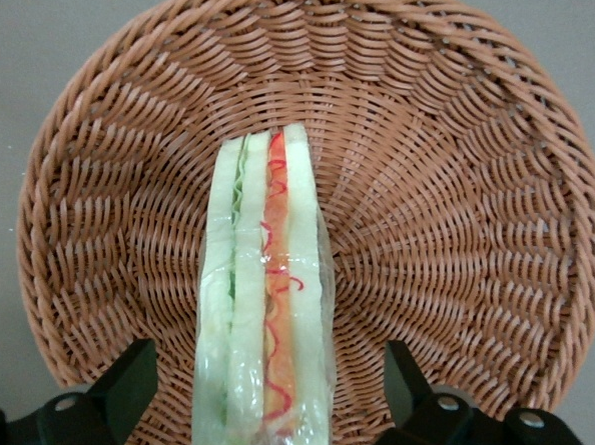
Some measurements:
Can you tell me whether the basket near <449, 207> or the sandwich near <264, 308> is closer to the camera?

The sandwich.

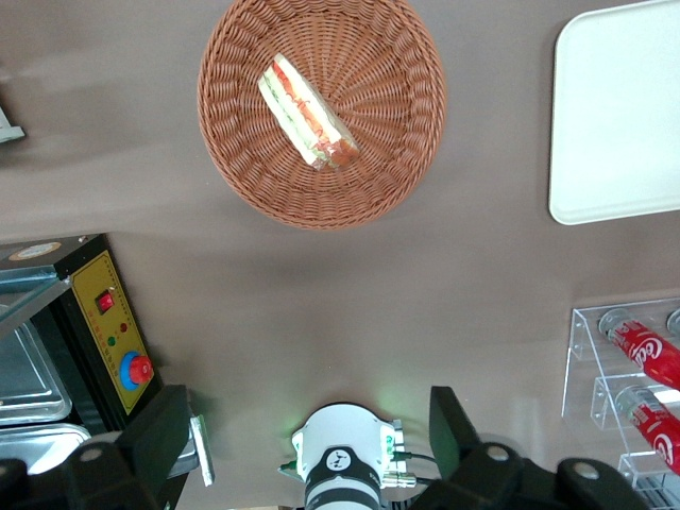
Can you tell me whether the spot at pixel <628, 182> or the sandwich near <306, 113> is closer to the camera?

The sandwich near <306, 113>.

